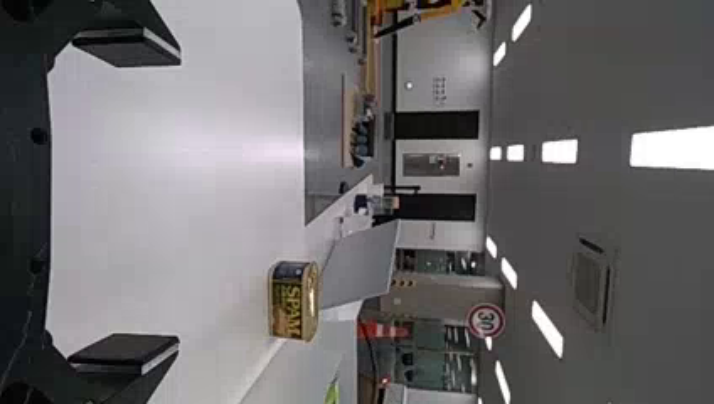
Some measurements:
To push the round sign off the nearer of the photo's left and right edges, which side of it do I poke, right or left? Left
Where would you grab the round sign, its right or left side, to pull it out toward the nearest side edge of the image? Right
